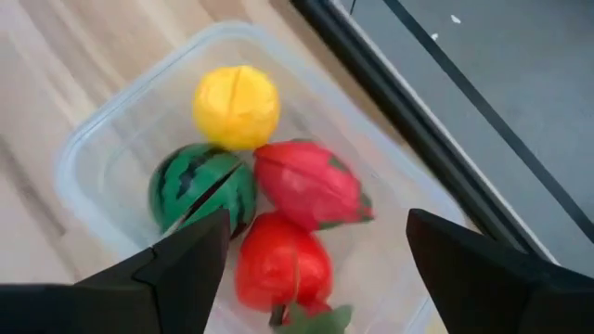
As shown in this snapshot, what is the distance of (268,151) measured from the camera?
0.170 m

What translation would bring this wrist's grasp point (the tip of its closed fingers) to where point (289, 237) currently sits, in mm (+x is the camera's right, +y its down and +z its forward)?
(-14, 18, 52)

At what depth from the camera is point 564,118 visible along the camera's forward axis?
1.348m

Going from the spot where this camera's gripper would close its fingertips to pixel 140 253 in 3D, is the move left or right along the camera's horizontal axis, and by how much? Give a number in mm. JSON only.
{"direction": "left", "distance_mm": 47}

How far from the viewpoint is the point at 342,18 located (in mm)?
264

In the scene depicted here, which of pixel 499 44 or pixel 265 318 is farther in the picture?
pixel 499 44

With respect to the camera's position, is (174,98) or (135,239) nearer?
(135,239)

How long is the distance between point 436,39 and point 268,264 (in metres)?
1.451

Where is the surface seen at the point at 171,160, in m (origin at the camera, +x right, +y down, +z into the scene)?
(-0.067, -0.005, 0.162)

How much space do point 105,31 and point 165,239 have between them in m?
0.236

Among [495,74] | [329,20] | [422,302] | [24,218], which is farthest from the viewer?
[495,74]

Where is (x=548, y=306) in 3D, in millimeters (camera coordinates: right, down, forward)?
(46, 25, 54)

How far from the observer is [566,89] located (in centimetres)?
139.4

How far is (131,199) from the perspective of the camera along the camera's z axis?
211 millimetres

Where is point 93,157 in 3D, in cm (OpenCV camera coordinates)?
(-14.5, -0.9, 21.3)

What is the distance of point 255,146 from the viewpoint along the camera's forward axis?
167 mm

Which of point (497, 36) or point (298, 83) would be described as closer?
point (298, 83)

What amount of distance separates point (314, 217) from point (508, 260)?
106 mm

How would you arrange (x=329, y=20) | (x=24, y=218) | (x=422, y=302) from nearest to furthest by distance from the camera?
(x=24, y=218), (x=422, y=302), (x=329, y=20)

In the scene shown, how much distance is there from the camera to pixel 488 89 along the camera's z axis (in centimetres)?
128.9

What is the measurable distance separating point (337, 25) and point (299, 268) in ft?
0.691

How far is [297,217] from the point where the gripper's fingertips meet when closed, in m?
0.059

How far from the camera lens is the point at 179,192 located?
15.2 cm

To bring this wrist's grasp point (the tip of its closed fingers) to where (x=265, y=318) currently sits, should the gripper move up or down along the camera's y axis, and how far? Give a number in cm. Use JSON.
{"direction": "down", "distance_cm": 8.5}

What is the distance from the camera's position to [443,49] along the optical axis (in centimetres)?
129.6

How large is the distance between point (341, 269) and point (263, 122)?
134 millimetres
